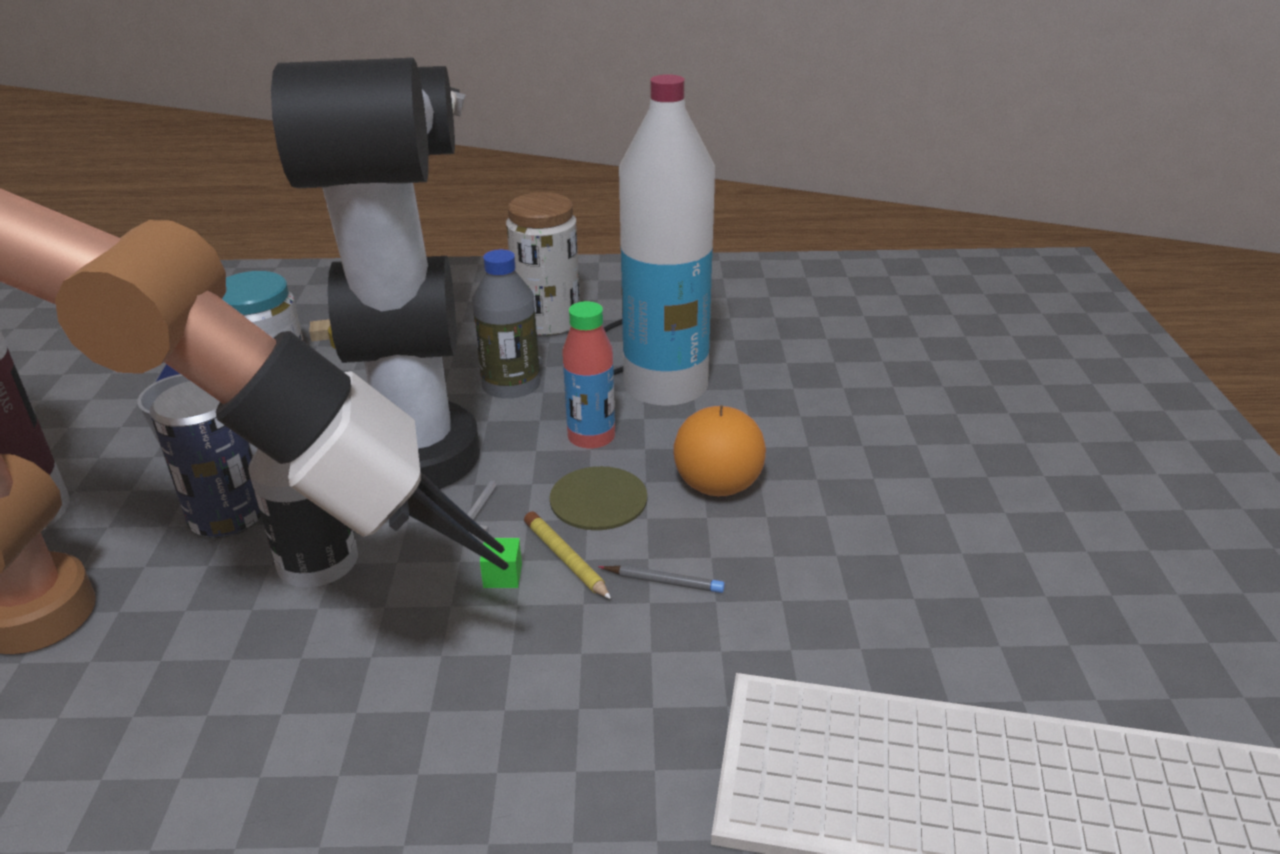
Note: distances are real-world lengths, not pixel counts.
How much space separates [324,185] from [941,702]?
1.848ft

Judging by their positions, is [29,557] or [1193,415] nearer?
[29,557]

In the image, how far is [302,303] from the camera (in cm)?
122.0

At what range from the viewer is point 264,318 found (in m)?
1.018

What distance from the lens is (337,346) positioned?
2.737ft

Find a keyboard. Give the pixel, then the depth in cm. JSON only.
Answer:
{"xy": [976, 780], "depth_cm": 64.2}

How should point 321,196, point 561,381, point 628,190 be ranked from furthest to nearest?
point 321,196 → point 561,381 → point 628,190

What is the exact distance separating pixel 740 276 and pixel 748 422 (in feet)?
1.421

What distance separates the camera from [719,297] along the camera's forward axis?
1223 mm

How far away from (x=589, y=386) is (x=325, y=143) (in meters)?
0.328

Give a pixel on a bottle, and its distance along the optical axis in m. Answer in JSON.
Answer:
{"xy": [588, 378], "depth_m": 0.923}

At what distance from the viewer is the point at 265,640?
766mm

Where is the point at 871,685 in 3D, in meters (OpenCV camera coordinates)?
(0.165, 0.184, 0.724)

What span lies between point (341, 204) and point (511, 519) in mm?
298

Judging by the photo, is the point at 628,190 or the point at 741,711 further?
the point at 628,190

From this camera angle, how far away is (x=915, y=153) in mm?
3281

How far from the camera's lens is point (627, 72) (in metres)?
3.500

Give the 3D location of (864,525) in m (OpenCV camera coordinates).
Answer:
(0.192, 0.084, 0.870)

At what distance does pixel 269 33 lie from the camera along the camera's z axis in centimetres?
396.2
